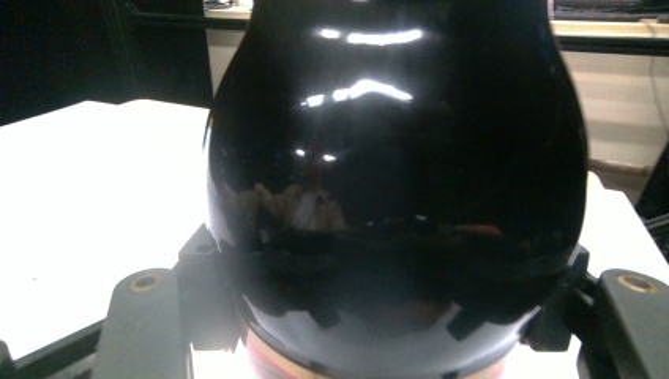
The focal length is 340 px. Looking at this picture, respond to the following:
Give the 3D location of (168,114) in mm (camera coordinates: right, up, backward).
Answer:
(-268, 121, -553)

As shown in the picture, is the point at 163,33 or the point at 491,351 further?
the point at 163,33

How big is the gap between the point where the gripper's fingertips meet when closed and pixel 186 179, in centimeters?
31.3

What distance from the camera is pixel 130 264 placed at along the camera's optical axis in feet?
0.857

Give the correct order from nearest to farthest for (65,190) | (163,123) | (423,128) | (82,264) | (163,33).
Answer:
1. (423,128)
2. (82,264)
3. (65,190)
4. (163,123)
5. (163,33)

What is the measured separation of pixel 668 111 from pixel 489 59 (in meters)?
1.662

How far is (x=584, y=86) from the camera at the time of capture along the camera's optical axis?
126.5 centimetres

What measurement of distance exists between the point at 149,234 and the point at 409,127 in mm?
299

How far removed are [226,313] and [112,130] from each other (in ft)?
1.724

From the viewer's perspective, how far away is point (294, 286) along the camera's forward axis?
2.36 inches

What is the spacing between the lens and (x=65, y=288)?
9.49 inches

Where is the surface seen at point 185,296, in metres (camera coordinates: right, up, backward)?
(-0.031, -0.022, -0.072)

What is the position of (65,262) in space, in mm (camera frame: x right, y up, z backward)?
(-207, -57, -263)

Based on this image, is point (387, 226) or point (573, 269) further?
point (573, 269)

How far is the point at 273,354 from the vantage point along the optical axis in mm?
75

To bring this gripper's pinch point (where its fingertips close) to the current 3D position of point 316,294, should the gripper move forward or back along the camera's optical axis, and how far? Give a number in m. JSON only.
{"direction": "back", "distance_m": 0.053}

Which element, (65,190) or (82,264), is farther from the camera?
(65,190)

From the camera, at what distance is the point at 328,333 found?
6.3cm

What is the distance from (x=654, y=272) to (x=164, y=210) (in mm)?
409

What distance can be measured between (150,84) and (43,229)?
3.972ft

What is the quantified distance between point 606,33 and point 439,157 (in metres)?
1.236

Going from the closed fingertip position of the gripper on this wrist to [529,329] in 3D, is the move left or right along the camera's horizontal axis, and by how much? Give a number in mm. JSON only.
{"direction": "right", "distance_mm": 36}

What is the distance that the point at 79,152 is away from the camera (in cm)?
43.3

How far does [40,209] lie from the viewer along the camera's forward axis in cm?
32.6

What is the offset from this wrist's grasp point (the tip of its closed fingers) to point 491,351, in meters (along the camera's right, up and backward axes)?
(0.023, -0.026, 0.044)

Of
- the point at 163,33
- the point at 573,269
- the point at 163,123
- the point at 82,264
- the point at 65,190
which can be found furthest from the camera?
the point at 163,33

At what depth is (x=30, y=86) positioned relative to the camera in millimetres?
1007
